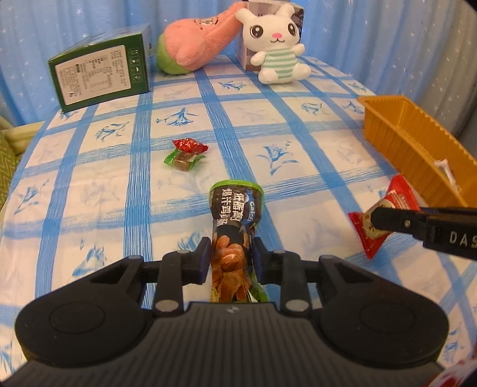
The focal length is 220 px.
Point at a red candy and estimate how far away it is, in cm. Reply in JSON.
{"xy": [189, 145], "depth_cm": 26.5}
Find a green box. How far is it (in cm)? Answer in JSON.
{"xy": [108, 66], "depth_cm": 32.7}
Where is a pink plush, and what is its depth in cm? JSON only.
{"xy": [193, 42], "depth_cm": 38.5}
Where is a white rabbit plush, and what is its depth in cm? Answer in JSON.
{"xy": [270, 35], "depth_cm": 36.0}
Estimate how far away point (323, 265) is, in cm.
8.6
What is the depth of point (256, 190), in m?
0.183
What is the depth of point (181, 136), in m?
0.303
